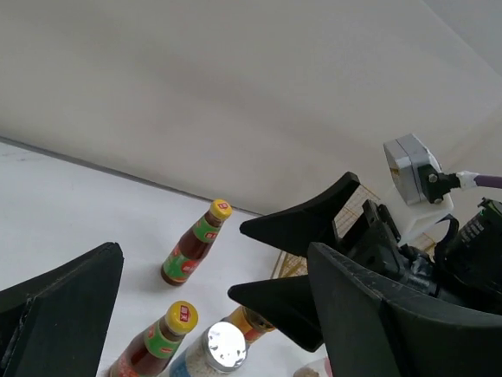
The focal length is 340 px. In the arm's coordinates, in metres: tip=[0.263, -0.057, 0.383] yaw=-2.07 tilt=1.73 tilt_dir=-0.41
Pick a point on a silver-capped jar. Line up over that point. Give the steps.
Silver-capped jar: at (206, 362)
Going straight down, the gripper lands: below the picture
Offset right in the picture ~ 0.120 m
Offset up in the picture ~ 0.080 m
Picture right, in the arm's axes = (cos(yaw), sin(yaw)) = (cos(-2.07), sin(-2.07)) = (-0.479, -0.878)
Picture up, in the arm's axes = (-sin(yaw), cos(yaw)) = (0.878, -0.479)
Move = offset right * picture right + offset up * picture up = 0.120 * (-0.479, -0.878) + 0.080 * (0.878, -0.479) = (0.013, -0.144) m
New position = tip + move = (0.263, -0.057) + (0.013, -0.144) = (0.276, -0.201) m
Length of the move = sqrt(0.013**2 + (-0.144)**2) = 0.145 m
Lined up before the move (within 0.02 m)? 0.145 >= 0.02, so no
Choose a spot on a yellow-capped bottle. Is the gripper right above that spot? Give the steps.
Yellow-capped bottle: at (154, 347)
Going straight down, the gripper lands: below the picture
Offset right in the picture ~ 0.055 m
Offset up in the picture ~ 0.079 m
Picture right, in the arm's axes = (cos(yaw), sin(yaw)) = (cos(-2.07), sin(-2.07)) = (-0.479, -0.878)
Picture up, in the arm's axes = (-sin(yaw), cos(yaw)) = (0.878, -0.479)
Move = offset right * picture right + offset up * picture up = 0.055 * (-0.479, -0.878) + 0.079 * (0.878, -0.479) = (0.043, -0.086) m
New position = tip + move = (0.263, -0.057) + (0.043, -0.086) = (0.306, -0.143) m
Length of the move = sqrt(0.043**2 + (-0.086)**2) = 0.096 m
Lined up (within 0.02 m)? 0.096 >= 0.02, so no
